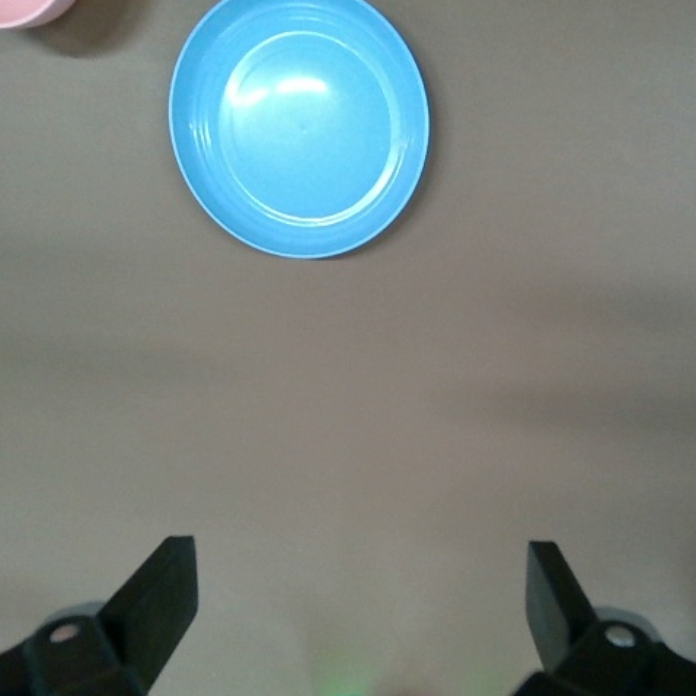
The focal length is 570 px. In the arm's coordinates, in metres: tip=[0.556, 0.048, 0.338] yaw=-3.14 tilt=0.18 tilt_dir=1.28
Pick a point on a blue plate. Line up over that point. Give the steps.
Blue plate: pixel (302, 112)
Spot straight below the gripper: (408, 304)
Offset right in the image ≈ -0.083 m
Offset up in the image ≈ 0.155 m
Image right, in the arm's axes = (cos(yaw), sin(yaw)) = (cos(-3.14), sin(-3.14)) = (-1.000, -0.002)
Image up, in the arm's axes = (-sin(yaw), cos(yaw)) = (0.002, -1.000)
Move = offset right × image right + offset up × image up = -0.083 × (-1.000, -0.002) + 0.155 × (0.002, -1.000) = (0.083, -0.155) m
New position = tip + move = (0.556, 0.048) + (0.083, -0.155) = (0.639, -0.107) m
Distance to move = √(0.083² + (-0.155)²) = 0.176 m
Lined up before the move (within 0.02 m)? 0.176 ≥ 0.02, so no
